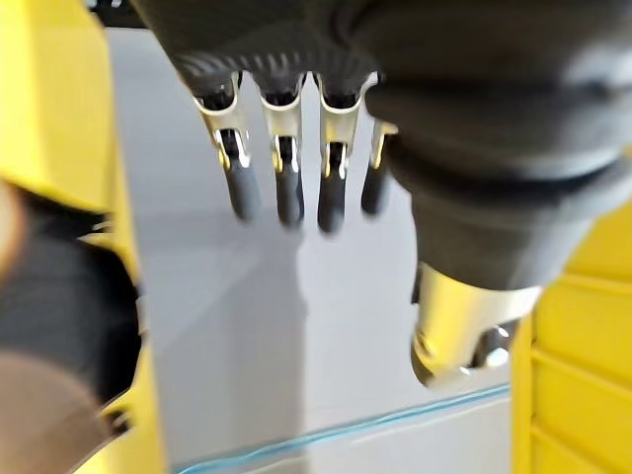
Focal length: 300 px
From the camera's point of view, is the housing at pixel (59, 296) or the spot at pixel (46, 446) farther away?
the housing at pixel (59, 296)
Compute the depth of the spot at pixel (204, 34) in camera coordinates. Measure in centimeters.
6 centimeters
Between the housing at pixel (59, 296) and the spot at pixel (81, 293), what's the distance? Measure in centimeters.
2 centimeters
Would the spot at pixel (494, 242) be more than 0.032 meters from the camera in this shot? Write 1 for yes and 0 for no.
1
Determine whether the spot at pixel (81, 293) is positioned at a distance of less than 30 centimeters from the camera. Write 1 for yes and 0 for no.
1
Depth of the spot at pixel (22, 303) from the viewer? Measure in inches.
6 inches
